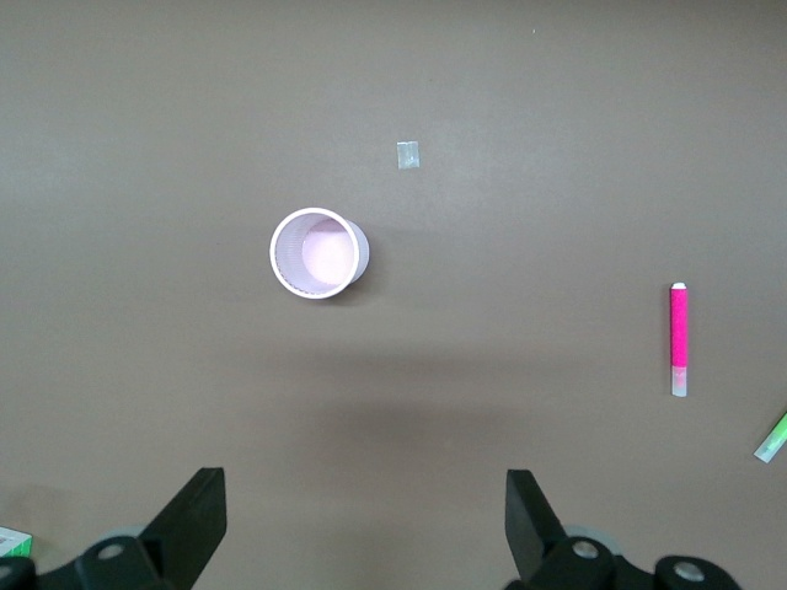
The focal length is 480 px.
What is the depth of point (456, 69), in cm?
51.8
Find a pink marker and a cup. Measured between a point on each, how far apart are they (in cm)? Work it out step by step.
Pink marker: pixel (679, 294), depth: about 53.1 cm
Cup: pixel (317, 246), depth: about 54.1 cm
Gap across the image: about 41.0 cm
Depth gap = 54.1 - 53.1 = 1.0 cm
Straight-line distance = sqrt(gap across the image^2 + depth gap^2) = sqrt(41.0^2 + 1.0^2) = 41.0 cm
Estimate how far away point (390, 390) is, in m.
0.575
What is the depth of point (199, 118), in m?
0.545
